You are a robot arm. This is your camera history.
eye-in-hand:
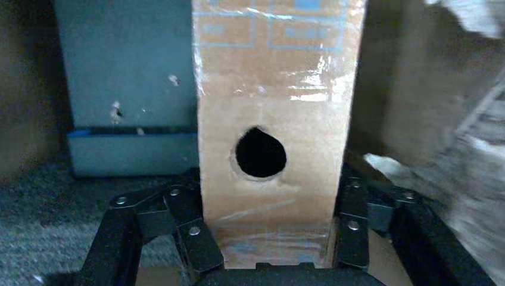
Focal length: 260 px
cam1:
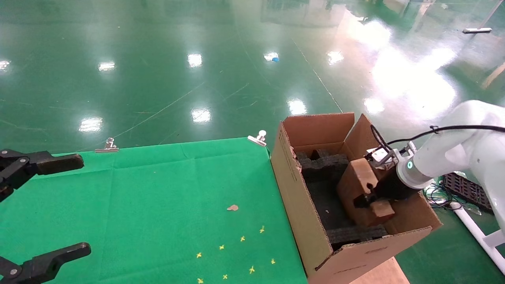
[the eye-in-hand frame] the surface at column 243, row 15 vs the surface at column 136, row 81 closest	the surface at column 243, row 15
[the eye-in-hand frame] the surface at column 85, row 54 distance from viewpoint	20 centimetres
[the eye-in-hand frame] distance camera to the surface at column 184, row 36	20 centimetres
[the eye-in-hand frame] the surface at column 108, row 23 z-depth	19 centimetres
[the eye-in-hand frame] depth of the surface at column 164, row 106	21 centimetres
